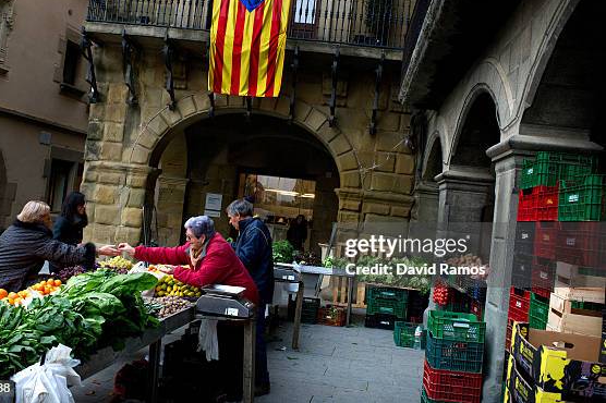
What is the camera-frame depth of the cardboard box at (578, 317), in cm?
412.9
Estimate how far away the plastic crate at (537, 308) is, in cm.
482.4
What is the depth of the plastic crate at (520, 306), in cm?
529.7
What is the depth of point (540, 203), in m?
4.969
